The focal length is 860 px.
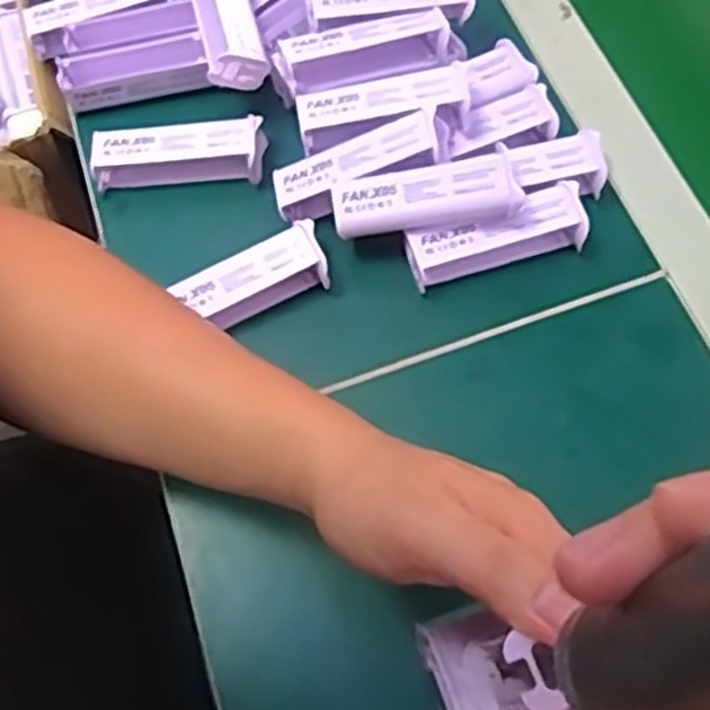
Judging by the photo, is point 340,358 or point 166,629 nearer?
point 166,629

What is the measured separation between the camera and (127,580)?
0.415 m

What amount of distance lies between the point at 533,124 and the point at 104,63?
27.2 centimetres

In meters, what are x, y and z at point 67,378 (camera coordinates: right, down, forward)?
(-0.130, 0.010, 0.392)

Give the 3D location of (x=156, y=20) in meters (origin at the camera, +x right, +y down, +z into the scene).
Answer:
(-0.128, -0.217, 0.537)

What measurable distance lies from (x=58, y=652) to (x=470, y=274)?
28.0cm

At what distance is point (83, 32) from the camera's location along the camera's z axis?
53.7 cm

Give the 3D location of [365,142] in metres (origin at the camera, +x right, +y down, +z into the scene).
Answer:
(0.006, -0.121, 0.478)

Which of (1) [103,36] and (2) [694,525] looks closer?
(2) [694,525]

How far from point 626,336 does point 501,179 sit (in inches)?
4.37

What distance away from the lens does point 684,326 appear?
0.478m

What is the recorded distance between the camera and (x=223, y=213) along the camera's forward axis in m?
0.516

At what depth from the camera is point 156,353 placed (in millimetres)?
391

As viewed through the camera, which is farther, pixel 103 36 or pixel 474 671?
pixel 103 36

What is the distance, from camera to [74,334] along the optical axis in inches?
15.59

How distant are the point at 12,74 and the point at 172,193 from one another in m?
0.273

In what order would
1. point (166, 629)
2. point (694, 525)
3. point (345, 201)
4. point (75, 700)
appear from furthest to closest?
point (345, 201) → point (166, 629) → point (75, 700) → point (694, 525)

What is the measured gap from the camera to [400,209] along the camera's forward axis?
464mm

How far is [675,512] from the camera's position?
0.499ft

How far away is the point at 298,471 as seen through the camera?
0.351 meters

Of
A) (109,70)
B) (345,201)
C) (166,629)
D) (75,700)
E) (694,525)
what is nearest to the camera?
(694,525)

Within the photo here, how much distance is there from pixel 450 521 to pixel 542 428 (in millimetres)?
178

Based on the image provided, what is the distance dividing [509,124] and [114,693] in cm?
36.1
